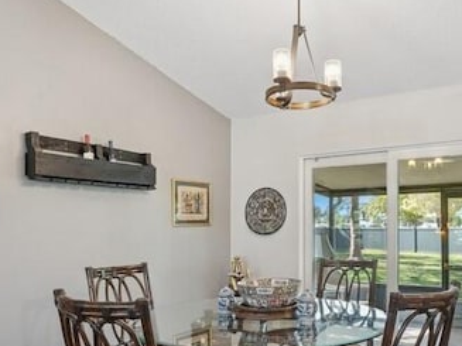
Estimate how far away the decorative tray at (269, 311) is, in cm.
252.9
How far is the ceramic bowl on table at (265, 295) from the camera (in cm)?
259.4
